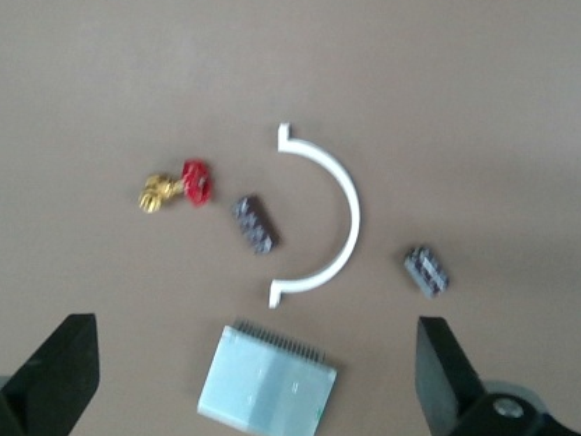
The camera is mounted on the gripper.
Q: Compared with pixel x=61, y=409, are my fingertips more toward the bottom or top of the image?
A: Top.
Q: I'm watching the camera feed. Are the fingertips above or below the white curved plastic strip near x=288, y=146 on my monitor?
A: Below.
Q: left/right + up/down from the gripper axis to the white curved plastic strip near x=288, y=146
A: 0.007 m right / 0.020 m up.
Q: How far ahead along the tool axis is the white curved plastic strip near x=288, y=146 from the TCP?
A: 0.424 m.
